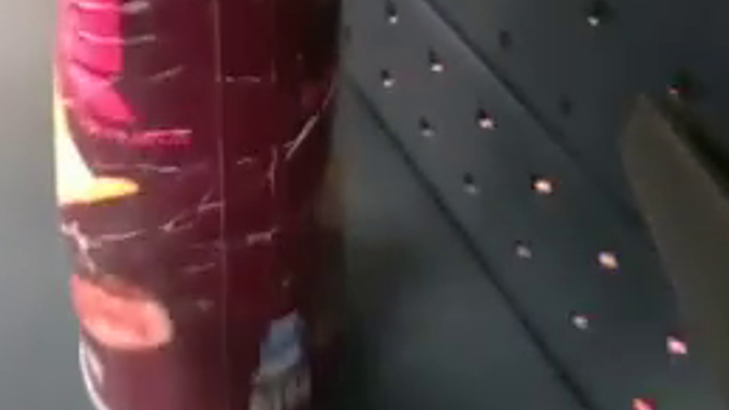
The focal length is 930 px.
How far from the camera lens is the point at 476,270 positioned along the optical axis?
0.286 metres

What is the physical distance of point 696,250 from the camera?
112 millimetres

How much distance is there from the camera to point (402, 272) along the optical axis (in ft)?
0.930

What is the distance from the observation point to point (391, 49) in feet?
1.019

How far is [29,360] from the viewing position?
25.0 cm

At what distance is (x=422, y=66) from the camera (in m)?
0.292

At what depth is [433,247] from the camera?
292 mm

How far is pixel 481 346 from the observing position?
0.874 ft

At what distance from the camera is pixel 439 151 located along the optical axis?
0.964ft
